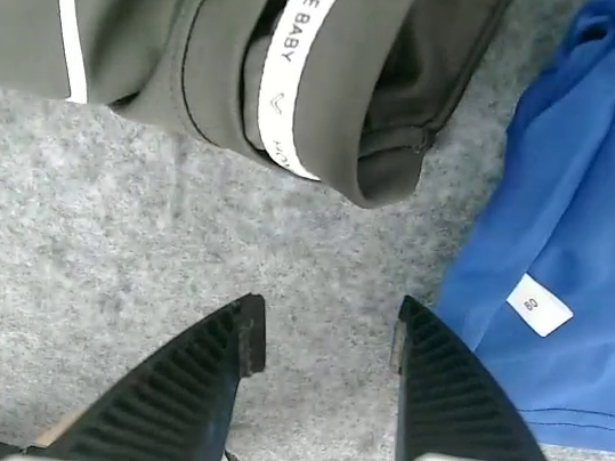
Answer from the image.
**Question:** 10 cm: is pixel (x=322, y=447) farther than that from the camera?
(1) Yes (2) No
**Answer:** 1

**Question:** Depth estimate for pixel (x=332, y=245), please.
(1) 106.4 cm (2) 34.4 cm (3) 60.5 cm (4) 19.6 cm
**Answer:** 4

**Question:** Pixel (x=332, y=245) from pixel (x=22, y=256), distance?
(1) 6.2 cm (2) 12.6 cm (3) 25.5 cm
**Answer:** 2

